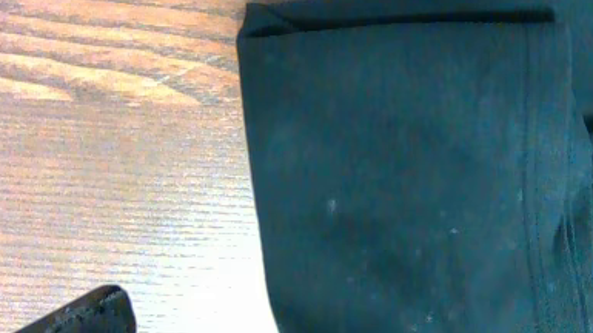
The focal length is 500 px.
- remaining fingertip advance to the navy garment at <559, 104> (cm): 15.3
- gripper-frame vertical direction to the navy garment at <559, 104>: down
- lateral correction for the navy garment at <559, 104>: right
